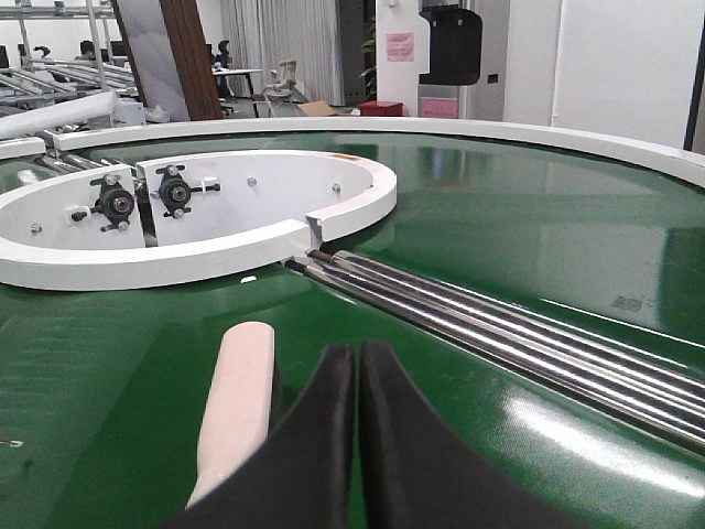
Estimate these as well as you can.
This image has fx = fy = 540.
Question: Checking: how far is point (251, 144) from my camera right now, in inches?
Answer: 58.5 inches

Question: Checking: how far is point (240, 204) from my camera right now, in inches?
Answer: 44.7 inches

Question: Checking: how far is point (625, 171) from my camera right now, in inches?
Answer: 40.6 inches

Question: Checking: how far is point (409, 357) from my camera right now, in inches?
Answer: 17.9 inches

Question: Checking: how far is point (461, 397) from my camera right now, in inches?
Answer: 15.8 inches

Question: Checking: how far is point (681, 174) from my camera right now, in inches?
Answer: 37.5 inches

